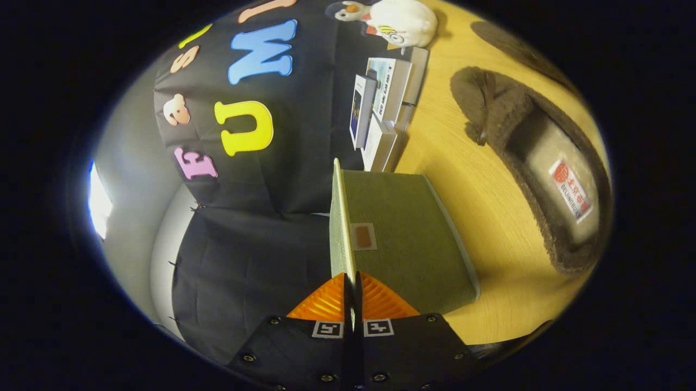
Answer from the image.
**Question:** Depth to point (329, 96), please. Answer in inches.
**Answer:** I'd estimate 23.5 inches.

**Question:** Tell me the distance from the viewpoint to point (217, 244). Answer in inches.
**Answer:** 31.7 inches from the camera.

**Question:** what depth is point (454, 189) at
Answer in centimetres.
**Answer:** It's roughly 24.3 centimetres from the lens.

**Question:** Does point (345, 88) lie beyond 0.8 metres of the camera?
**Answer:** no

